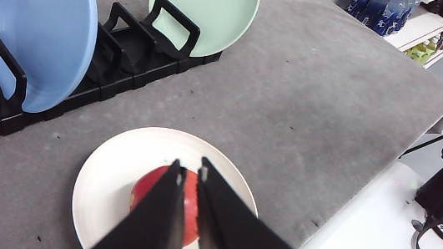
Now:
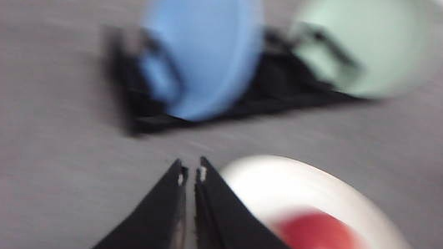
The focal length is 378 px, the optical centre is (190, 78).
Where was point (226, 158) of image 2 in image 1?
[88, 139]
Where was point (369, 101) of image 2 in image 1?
[212, 58]
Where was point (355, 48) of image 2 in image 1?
[194, 13]
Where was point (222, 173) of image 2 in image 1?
[85, 155]
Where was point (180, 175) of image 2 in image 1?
on the gripper
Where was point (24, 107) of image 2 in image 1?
out of view
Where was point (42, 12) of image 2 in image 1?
out of view
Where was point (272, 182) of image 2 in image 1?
[135, 151]
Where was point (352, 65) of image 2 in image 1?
[192, 29]
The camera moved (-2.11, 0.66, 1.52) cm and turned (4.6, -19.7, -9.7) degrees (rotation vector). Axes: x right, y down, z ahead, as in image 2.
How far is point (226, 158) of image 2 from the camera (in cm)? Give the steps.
Match in image 1: (88, 139)
Lens distortion: small
With the camera's turn undone = (88, 139) rotated by (-4.6, 19.7, 9.7) degrees = (208, 161)
Disparity in x = 208 - 226 = -18 px
Pixels from centre = 208 - 190 = 18 px
Depth = (focal length × move right - pixels from centre × move ahead) / disparity = (378 × (-2.11) - 18 × 1.52) / (-18) = (-797.58 - 27.36) / (-18) = -824.94 / (-18) = 45.8 cm
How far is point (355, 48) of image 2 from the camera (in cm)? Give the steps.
Match in image 1: (194, 13)
Lens distortion: small
With the camera's turn undone = (194, 13) rotated by (-4.6, 19.7, 9.7) degrees = (338, 54)
Disparity in x = 338 - 355 = -17 px
Pixels from centre = 338 - 190 = 148 px
Depth = (focal length × move right - pixels from centre × move ahead) / disparity = (378 × (-2.11) - 148 × 1.52) / (-17) = (-797.58 - 224.96) / (-17) = -1022.54 / (-17) = 60.1 cm
